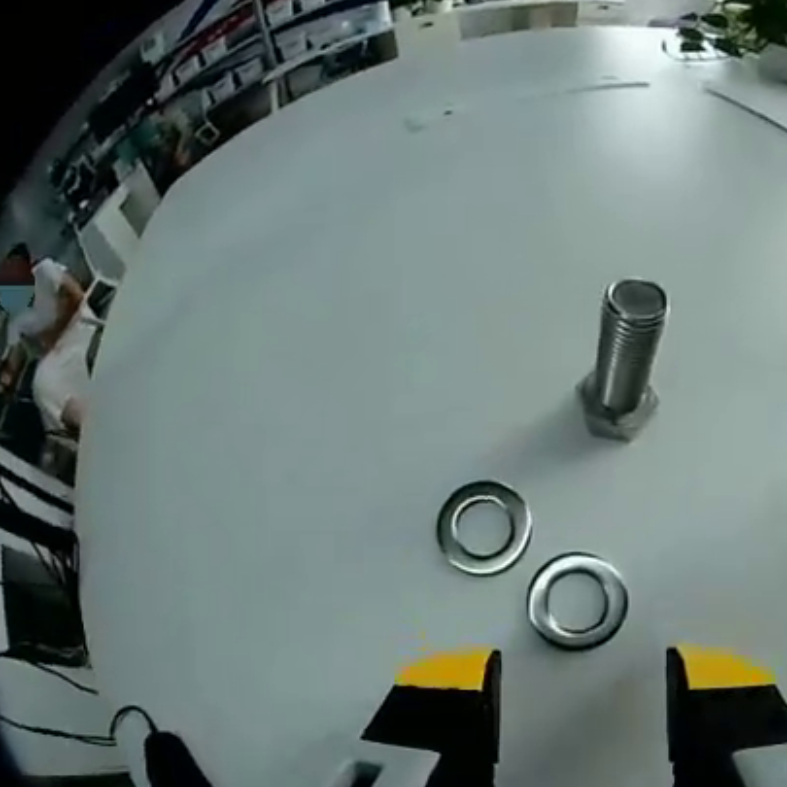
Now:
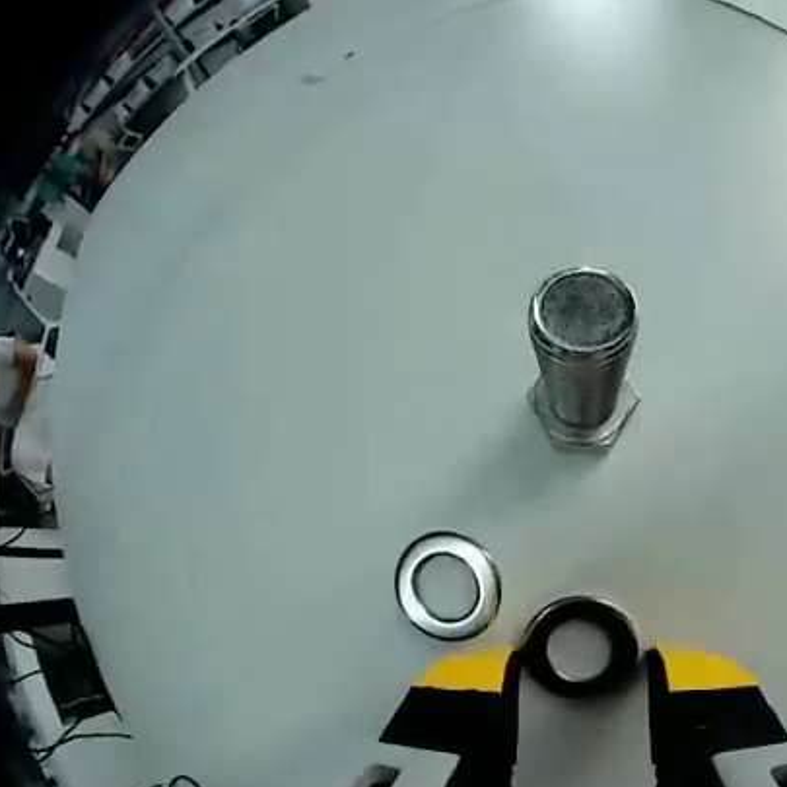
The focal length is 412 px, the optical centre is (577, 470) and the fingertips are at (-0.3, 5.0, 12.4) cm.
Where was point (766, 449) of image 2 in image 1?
[754, 459]
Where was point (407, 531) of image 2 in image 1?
[457, 479]
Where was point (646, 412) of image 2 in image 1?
[661, 416]
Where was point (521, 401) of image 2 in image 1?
[568, 391]
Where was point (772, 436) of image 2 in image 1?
[759, 450]
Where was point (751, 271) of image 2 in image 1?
[749, 330]
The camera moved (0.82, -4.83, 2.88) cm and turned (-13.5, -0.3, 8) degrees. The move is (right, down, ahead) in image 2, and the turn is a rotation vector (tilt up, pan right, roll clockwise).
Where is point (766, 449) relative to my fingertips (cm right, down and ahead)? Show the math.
Match in image 1: (754, 459)
Lens distortion: small
Corrected for the turn = (754, 459) rotated by (13.5, 0.3, -8) degrees = (754, 333)
Shift in y = 333 - 449 = -116 px
Pixels from centre = 333 - 470 = -137 px
Depth = (focal length * move down - pixels from centre * move ahead) / shift = (412 * (-4.83) - (-137) * 2.88) / (-116) = (-1989.96 - (-394.56)) / (-116) = -1595.4 / (-116) = 13.8 cm
Right of the camera ~ 6.9 cm
Down from the camera ~ -0.8 cm
Offset = (right, down, depth) - fingertips = (6.9, -0.8, 13.8) - (-0.3, 5.0, 12.4) = (7.2, -5.8, 1.4) cm
Between the fingers? no
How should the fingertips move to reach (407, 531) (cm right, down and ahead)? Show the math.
Match in image 1: (457, 479)
Lens distortion: small
Corrected for the turn = (457, 479) rotated by (13.5, 0.3, -8) degrees = (453, 398)
Shift in y = 398 - 531 = -133 px
Pixels from centre = 398 - 470 = -72 px
Depth = (focal length * move down - pixels from centre * move ahead) / shift = (412 * (-4.83) - (-72) * 2.88) / (-133) = (-1989.96 - (-207.36)) / (-133) = -1782.6 / (-133) = 13.4 cm
Right of the camera ~ -5.9 cm
Down from the camera ~ 2.1 cm
Offset = (right, down, depth) - fingertips = (-5.9, 2.1, 13.4) - (-0.3, 5.0, 12.4) = (-5.6, -2.9, 1.0) cm
Between the fingers? no
